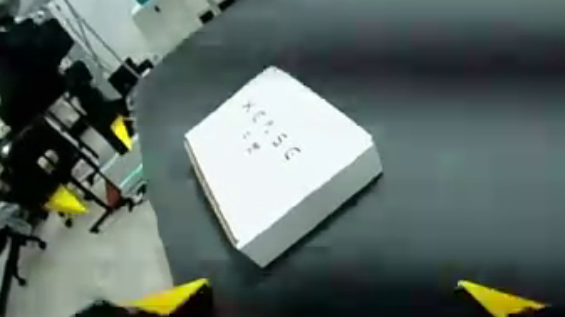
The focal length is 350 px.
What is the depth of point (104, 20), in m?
2.342
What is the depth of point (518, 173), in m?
0.265
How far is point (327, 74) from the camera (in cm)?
45.0
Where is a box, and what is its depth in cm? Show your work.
Location: (279, 163)
Endpoints: (213, 211), (338, 109)
Size in the image = sqrt((338 - 213)**2 + (211 - 109)**2) = 161 px
Real size ~ 15.2 cm
Depth = focal length * real size / size in the image = 350 * 15.2 / 161 = 33.0 cm
